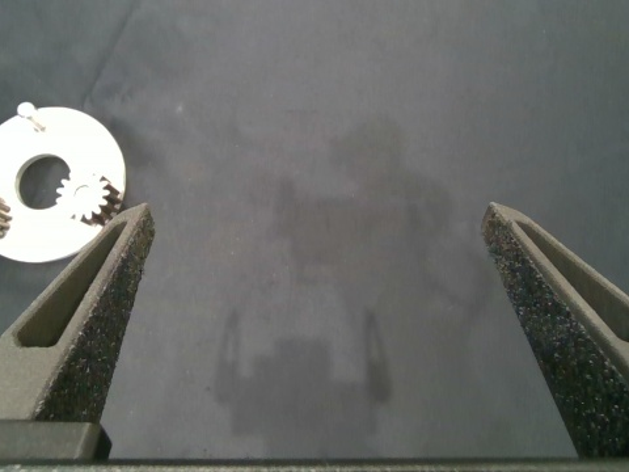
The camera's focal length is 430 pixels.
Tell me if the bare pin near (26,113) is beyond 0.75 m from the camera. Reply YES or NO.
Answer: NO
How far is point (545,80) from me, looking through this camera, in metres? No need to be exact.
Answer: Approx. 0.40 m
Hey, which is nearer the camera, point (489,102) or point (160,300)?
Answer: Point (160,300)
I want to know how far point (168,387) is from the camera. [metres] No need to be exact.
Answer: Approx. 0.32 m
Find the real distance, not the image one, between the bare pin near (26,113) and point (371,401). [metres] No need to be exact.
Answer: Approx. 0.37 m
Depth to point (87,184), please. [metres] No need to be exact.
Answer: Approx. 0.32 m
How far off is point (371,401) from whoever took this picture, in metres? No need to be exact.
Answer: Approx. 0.33 m
